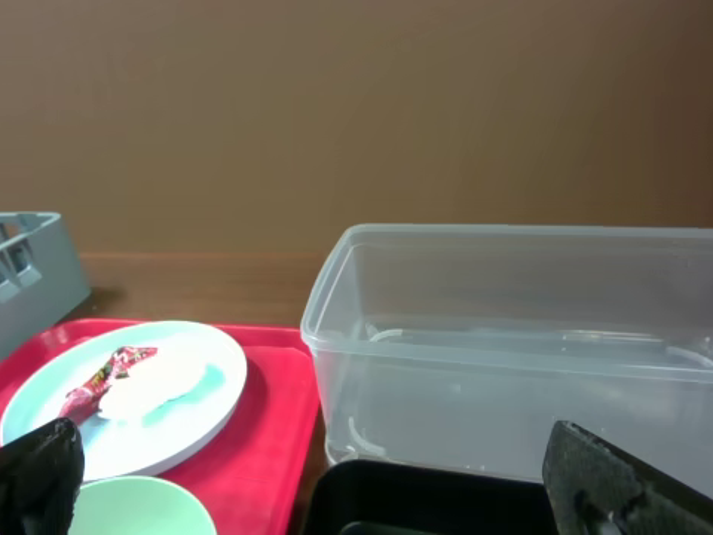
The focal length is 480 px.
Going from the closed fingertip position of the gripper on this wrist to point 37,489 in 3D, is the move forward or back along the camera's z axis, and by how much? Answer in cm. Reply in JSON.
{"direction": "back", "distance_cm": 1.9}

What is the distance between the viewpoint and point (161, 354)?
416 millimetres

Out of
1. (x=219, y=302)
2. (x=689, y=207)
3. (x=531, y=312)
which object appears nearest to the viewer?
(x=531, y=312)

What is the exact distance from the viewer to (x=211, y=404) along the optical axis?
0.358 m

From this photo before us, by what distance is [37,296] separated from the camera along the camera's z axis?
47.3 centimetres

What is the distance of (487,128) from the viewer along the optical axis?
559mm

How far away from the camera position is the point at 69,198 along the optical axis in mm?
639

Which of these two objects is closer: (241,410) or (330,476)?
(330,476)

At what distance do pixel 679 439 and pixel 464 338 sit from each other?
0.196 metres

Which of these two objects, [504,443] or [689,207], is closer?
[504,443]

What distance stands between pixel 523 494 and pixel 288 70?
1.570ft

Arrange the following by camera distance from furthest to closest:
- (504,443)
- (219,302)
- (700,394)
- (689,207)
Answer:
(689,207), (219,302), (504,443), (700,394)

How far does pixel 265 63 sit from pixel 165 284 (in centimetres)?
28.7

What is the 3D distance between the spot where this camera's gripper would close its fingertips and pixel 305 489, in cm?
22.7

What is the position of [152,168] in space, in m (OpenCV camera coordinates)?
(-0.269, -0.130, 0.611)

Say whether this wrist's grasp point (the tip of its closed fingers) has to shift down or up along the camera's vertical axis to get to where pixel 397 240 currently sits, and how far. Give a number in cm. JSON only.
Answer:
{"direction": "up", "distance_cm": 5.8}

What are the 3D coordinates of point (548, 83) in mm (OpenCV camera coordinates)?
(205, -197, 534)

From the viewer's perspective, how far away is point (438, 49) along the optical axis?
52.7cm

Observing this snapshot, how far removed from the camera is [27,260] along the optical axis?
0.465 m

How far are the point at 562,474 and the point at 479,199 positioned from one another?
0.529m

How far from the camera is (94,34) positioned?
1.780 ft

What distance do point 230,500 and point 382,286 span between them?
21.9 centimetres

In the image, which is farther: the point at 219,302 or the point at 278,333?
the point at 219,302

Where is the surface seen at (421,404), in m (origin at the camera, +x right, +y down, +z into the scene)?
(0.036, 0.079, 0.281)

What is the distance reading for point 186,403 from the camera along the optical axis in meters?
0.364

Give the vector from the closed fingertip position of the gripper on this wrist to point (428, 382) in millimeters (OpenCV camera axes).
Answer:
(48, 29, 175)

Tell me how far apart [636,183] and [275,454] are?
0.498m
